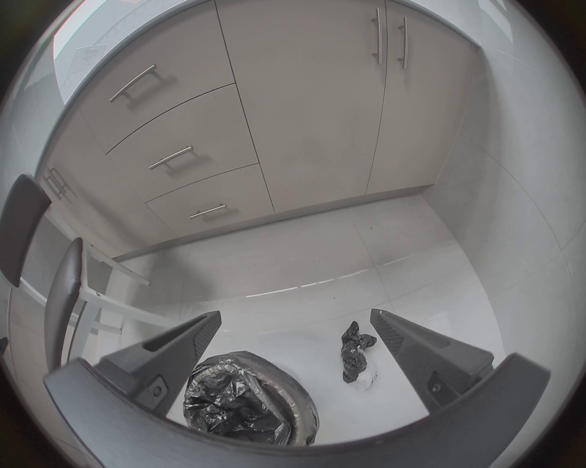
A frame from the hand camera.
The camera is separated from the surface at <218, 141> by 36 cm.
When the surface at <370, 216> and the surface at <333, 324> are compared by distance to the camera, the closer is the surface at <333, 324>.
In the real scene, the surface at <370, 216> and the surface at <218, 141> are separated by 67 cm, point to point.
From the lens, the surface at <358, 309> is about 47 cm away.
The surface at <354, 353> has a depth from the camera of 34 cm.
